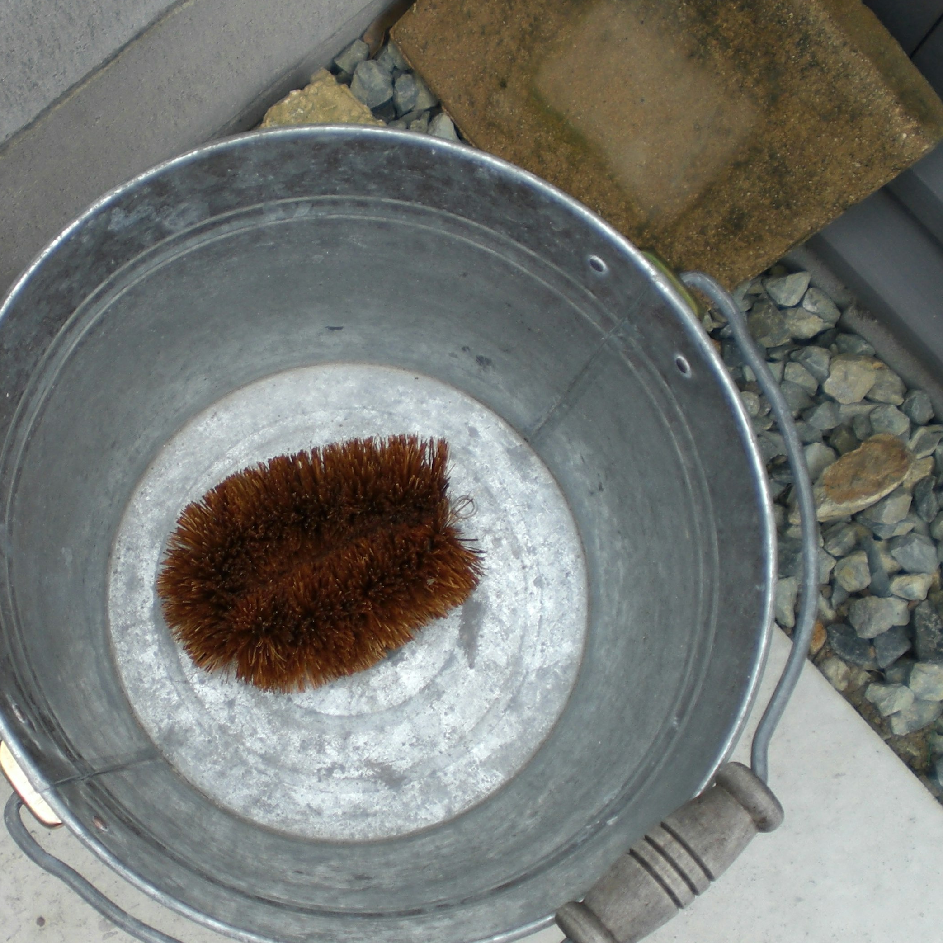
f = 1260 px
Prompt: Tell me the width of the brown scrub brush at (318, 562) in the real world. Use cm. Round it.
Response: 10 cm

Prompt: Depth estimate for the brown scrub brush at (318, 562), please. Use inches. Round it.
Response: 21 in

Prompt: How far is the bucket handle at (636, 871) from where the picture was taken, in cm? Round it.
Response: 40 cm

